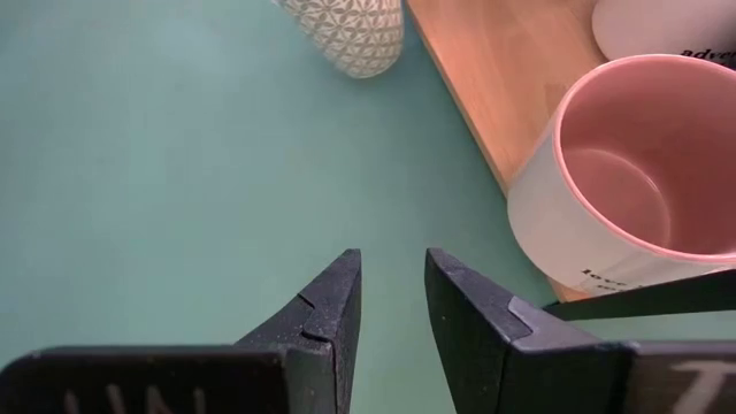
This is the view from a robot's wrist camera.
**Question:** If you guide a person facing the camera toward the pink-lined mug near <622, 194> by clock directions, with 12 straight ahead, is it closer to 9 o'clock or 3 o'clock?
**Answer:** 9 o'clock.

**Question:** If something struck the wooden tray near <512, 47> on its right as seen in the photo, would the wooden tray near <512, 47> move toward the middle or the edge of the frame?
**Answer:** The middle.

